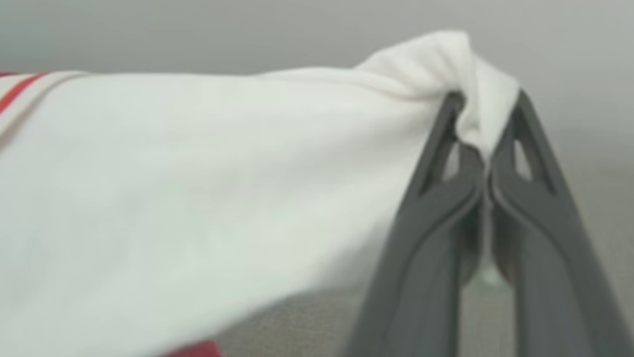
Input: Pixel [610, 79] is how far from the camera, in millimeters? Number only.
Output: 646
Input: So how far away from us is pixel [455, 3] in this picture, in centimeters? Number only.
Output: 63
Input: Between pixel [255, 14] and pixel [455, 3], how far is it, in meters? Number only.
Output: 0.24
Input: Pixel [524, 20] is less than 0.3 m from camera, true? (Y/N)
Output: N
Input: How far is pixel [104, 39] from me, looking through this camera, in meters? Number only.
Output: 0.82
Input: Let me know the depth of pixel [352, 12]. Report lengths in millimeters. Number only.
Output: 682
